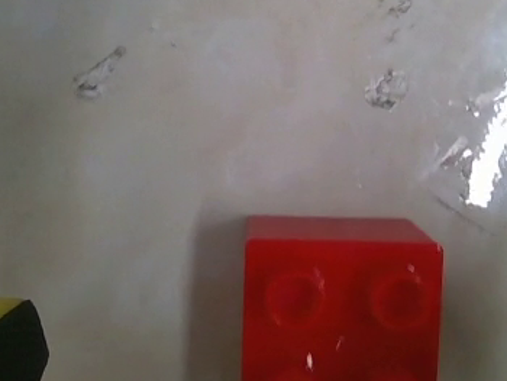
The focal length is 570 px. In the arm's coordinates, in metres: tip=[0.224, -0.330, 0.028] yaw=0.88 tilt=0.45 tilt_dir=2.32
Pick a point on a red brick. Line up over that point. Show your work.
Red brick: pixel (341, 345)
Where the gripper would land: (284, 332)
Error right in the image: about 0.008 m
Error up in the image: about -0.001 m
Image right, in the arm's axes = (cos(yaw), sin(yaw)) = (cos(0.88), sin(0.88)) = (0.637, 0.771)
Image up, in the arm's axes = (-sin(yaw), cos(yaw)) = (-0.771, 0.637)
Move = error right * image right + error up * image up = 0.008 * (0.637, 0.771) + (-0.001) * (-0.771, 0.637) = (0.006, 0.006) m
Goal = tip + move = (0.224, -0.330) + (0.006, 0.006) = (0.230, -0.324) m
Length of the move = sqrt(0.006^2 + 0.006^2) = 0.008 m
Already lined up (within 0.02 m)? 0.008 < 0.02, so yes
